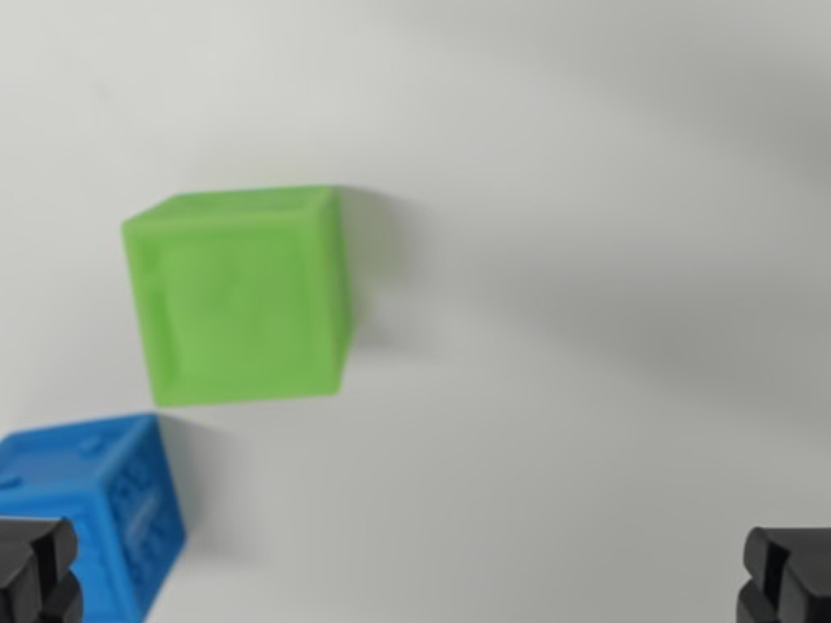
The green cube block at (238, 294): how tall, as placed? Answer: about 51 millimetres
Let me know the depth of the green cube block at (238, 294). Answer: about 235 millimetres
